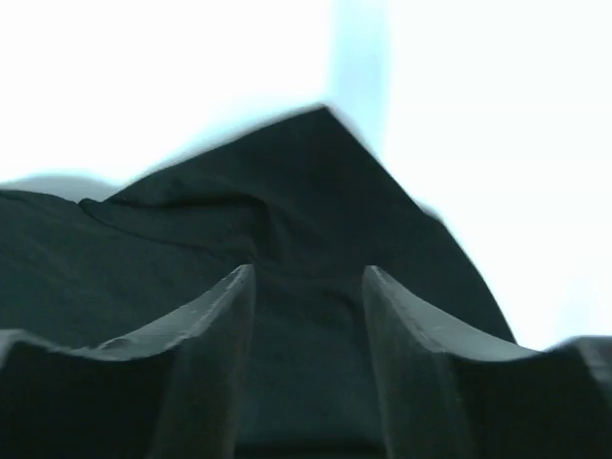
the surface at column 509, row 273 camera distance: 24 cm
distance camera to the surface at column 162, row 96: 24 cm
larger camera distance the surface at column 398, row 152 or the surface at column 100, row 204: the surface at column 100, row 204
